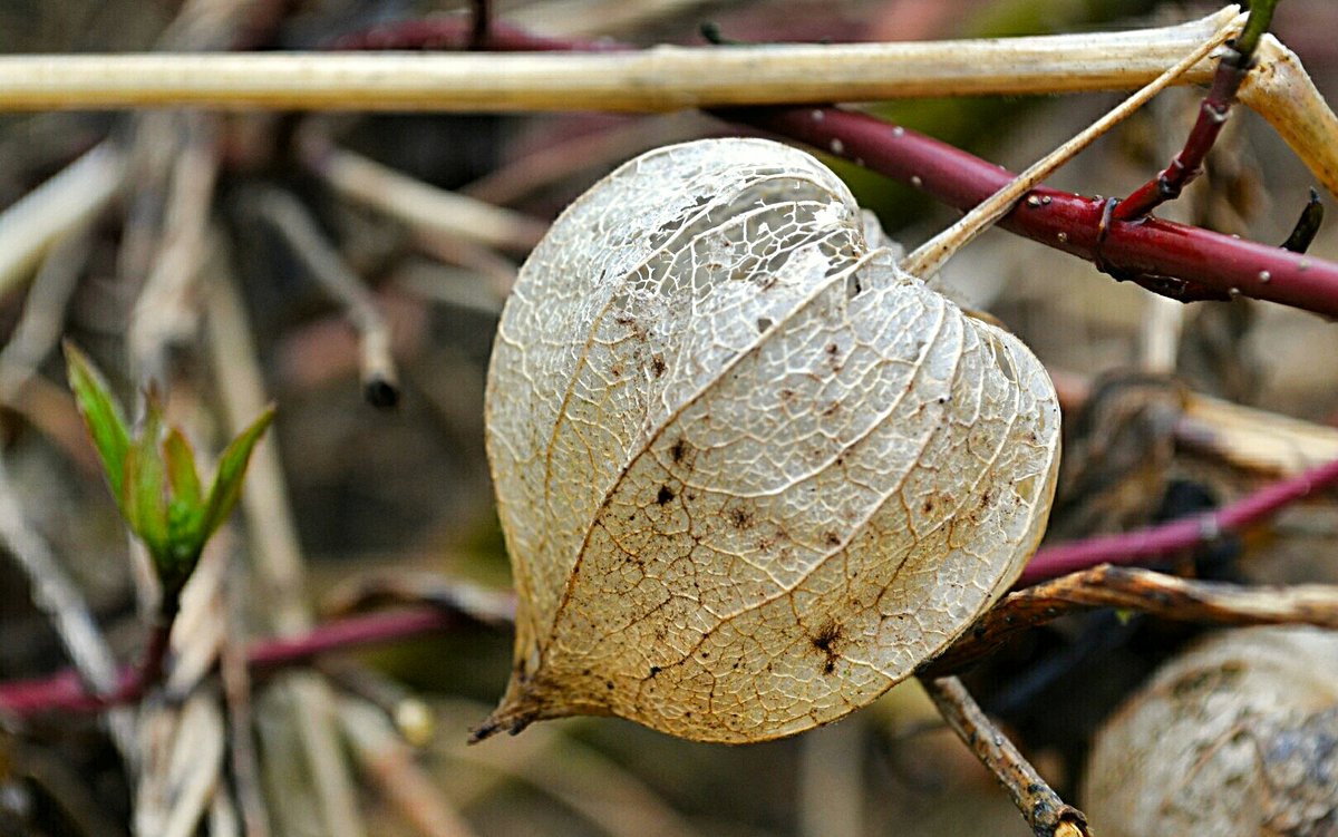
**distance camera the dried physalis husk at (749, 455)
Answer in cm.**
about 12.7 centimeters

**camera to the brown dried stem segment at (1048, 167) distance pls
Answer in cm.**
about 13.5 centimeters

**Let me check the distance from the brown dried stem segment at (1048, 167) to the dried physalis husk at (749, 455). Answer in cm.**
about 3.2 centimeters

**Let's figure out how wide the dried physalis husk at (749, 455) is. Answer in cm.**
about 4.3 centimeters

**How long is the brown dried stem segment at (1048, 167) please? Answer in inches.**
about 1.2 inches

